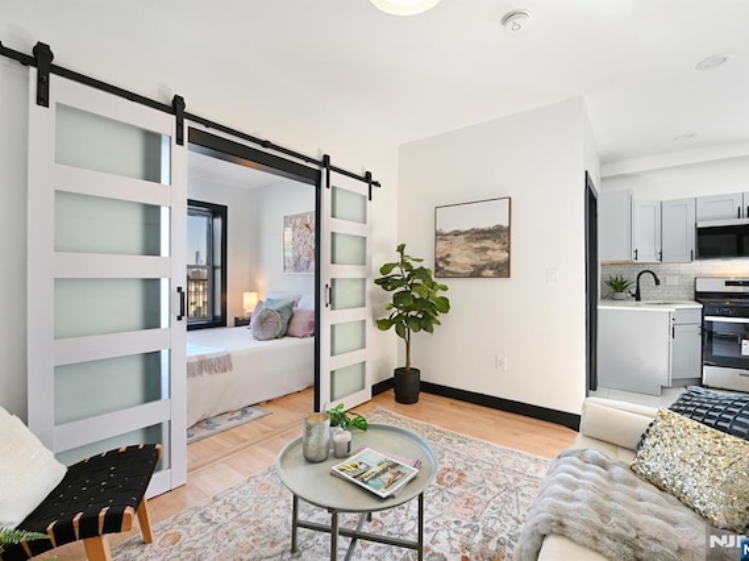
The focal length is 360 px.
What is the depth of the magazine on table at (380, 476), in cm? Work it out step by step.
Edges: (331, 469), (418, 472)
Actual size ~ 34.8 cm
Apparent size = sqrt((418 - 331)**2 + (472 - 469)**2) = 87 px
Distance from the camera = focal length * actual size / apparent size = 360 * 34.8 / 87 = 144.0 cm
